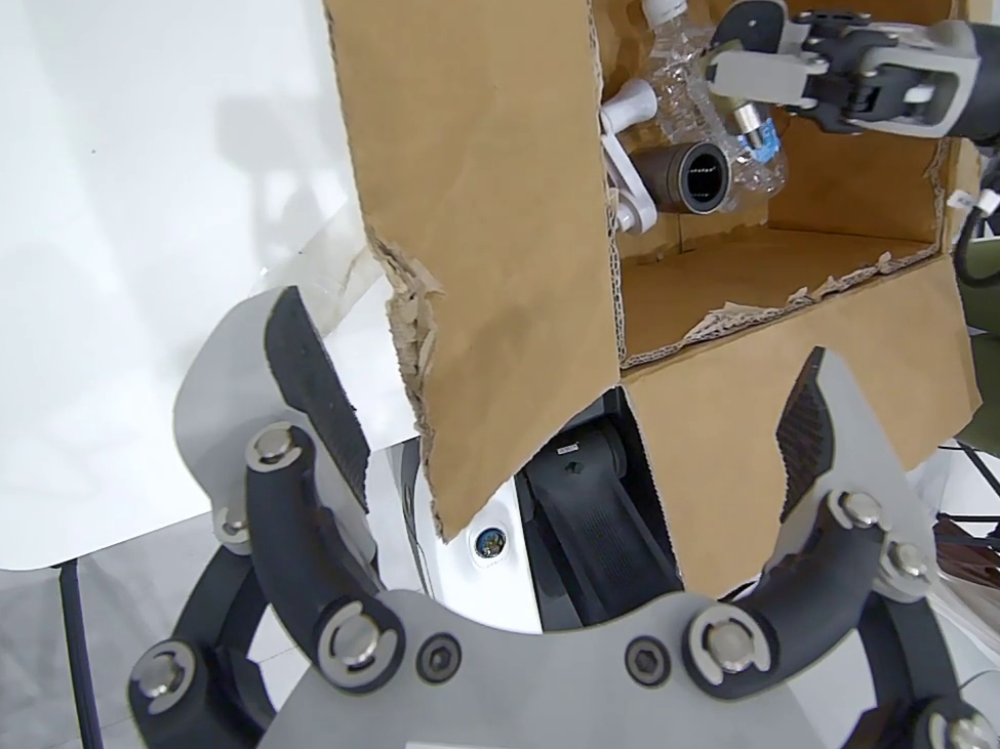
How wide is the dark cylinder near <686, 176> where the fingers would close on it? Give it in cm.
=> 5.7 cm
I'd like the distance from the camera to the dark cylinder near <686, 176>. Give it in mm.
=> 330 mm
